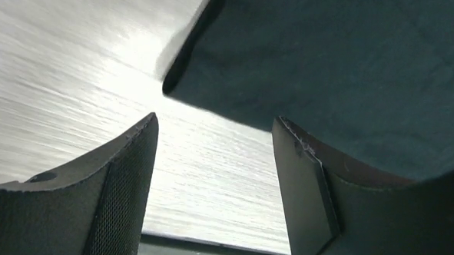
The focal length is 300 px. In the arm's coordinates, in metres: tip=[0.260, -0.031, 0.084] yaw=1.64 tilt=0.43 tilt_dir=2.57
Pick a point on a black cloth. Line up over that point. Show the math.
Black cloth: pixel (333, 25)
Where the gripper would land: (189, 54)
Error right in the image ≈ 0.112 m
Error up in the image ≈ 0.012 m
Image right, in the arm's axes = (cos(yaw), sin(yaw)) = (cos(1.64), sin(1.64)) = (-0.069, 0.998)
Image up, in the arm's axes = (-sin(yaw), cos(yaw)) = (-0.998, -0.069)
Move = error right * image right + error up * image up = 0.112 * (-0.069, 0.998) + 0.012 * (-0.998, -0.069) = (-0.020, 0.111) m
New position = tip + move = (0.260, -0.031) + (-0.020, 0.111) = (0.240, 0.080) m
Distance to move = sqrt((-0.020)^2 + 0.111^2) = 0.113 m
Lined up before moving (within 0.02 m)? 0.113 >= 0.02, so no
